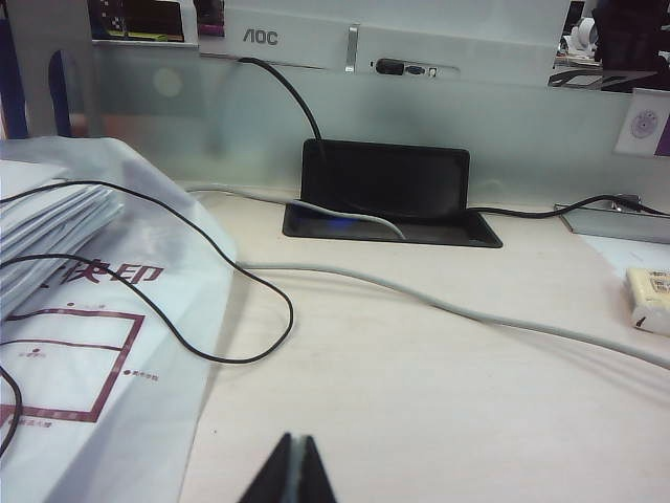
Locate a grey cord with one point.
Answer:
[440,304]

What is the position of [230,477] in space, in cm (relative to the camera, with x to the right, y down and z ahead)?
(-6.4, 12.8, 27.3)

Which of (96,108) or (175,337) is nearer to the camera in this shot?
(175,337)

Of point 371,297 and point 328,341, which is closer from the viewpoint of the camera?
point 328,341

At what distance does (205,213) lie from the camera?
0.465 meters

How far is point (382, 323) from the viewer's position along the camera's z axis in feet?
1.361

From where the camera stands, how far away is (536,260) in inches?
21.47

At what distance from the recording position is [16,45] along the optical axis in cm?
50.9

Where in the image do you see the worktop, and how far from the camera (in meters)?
(440, 420), 0.322 meters

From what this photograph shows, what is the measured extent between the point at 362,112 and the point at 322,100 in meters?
0.055

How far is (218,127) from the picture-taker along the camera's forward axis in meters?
0.638

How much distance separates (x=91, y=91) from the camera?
60.1cm

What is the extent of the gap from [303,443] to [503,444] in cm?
12.8

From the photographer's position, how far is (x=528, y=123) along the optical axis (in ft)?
2.138

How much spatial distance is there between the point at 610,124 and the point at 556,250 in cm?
22.1

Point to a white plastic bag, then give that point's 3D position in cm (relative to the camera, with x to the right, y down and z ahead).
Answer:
(95, 315), at (-17.8, 4.5, 34.3)

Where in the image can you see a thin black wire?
[293, 312]

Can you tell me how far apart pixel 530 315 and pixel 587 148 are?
13.76 inches

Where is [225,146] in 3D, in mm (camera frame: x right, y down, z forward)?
(-162, -146, 650)

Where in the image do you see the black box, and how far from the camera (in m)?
(387,189), 0.635 m

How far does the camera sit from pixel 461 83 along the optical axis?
0.625m

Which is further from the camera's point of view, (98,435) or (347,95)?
(347,95)
